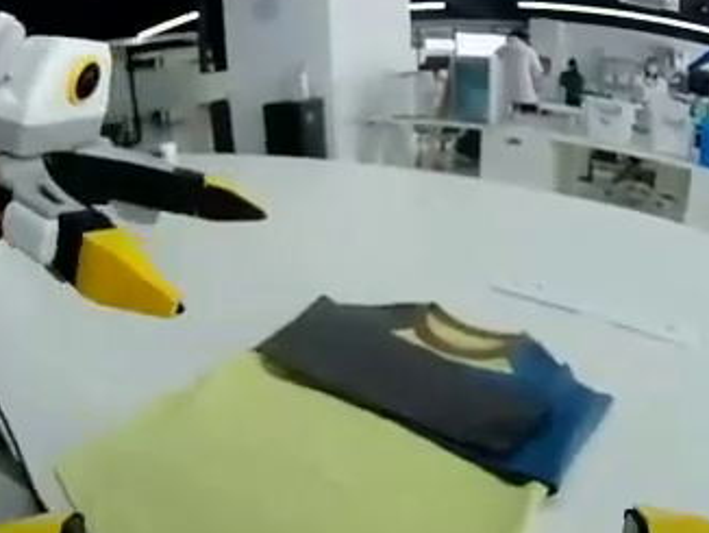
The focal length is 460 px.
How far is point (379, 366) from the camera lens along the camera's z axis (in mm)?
464

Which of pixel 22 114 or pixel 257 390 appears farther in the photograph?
pixel 257 390

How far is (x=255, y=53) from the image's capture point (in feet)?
10.269

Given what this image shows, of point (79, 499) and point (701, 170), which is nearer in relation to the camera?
point (79, 499)

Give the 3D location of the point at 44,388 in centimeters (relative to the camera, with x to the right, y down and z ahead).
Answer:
(-36.6, 13.3, 44.1)

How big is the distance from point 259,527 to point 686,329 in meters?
0.572

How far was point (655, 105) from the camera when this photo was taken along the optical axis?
1.929 meters

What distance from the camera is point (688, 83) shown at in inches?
167.26

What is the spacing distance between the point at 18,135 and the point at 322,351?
37.2 cm

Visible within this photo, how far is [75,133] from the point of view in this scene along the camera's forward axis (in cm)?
22.0

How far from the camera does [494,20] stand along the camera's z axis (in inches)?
235.08

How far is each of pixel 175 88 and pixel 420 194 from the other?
6.057 metres

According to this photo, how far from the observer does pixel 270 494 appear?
31.8cm

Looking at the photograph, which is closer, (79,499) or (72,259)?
(72,259)

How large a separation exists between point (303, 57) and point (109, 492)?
308.7 cm

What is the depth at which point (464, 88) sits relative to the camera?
97.02 inches

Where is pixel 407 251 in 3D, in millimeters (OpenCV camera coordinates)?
(88, -26, 760)

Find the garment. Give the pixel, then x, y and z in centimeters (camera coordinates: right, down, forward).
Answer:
[357,494], at (0.3, 17.2, 31.8)
